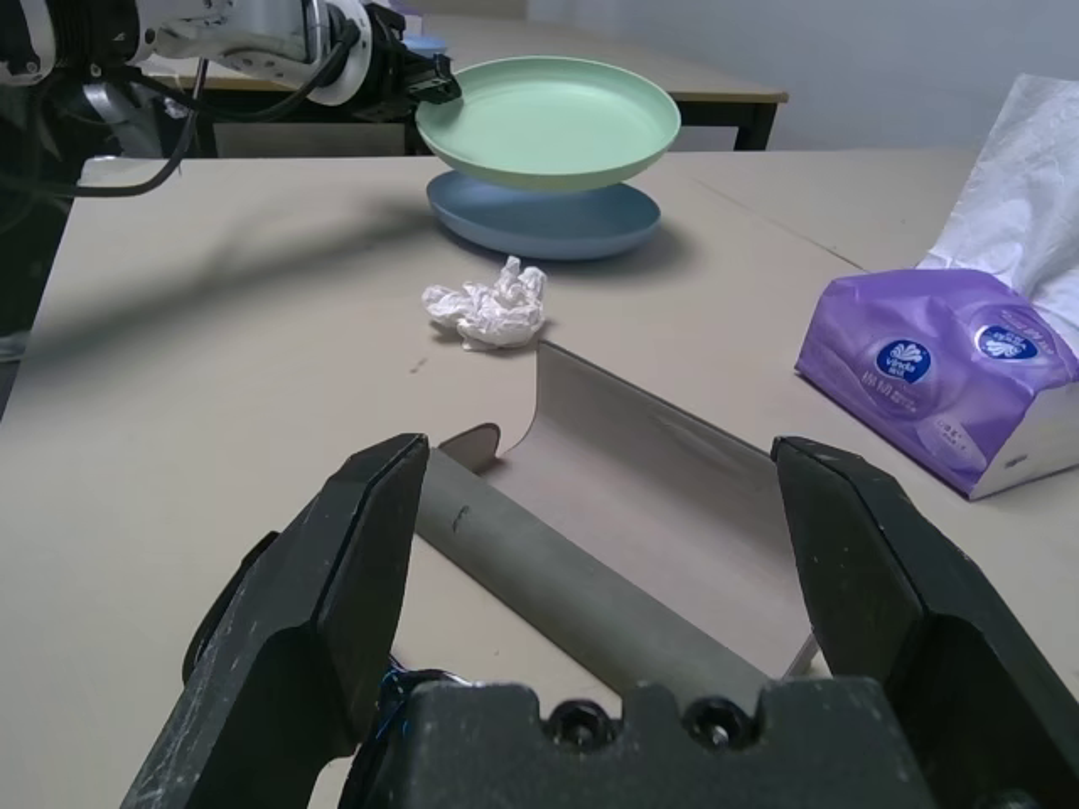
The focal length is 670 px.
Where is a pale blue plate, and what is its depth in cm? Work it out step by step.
Position in the image: (543, 218)
Endpoints: (432, 208), (657, 229)
Apparent size = √((657 − 432)² + (229 − 208)²) = 226 px
Real size ≈ 17.1 cm
Distance from the camera = focal length × real size / apparent size = 670 × 17.1 / 226 = 50.7 cm
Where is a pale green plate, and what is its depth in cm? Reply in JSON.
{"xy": [553, 120], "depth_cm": 52.9}
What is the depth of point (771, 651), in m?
0.230
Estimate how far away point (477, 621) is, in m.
0.229
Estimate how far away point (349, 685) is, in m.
0.086
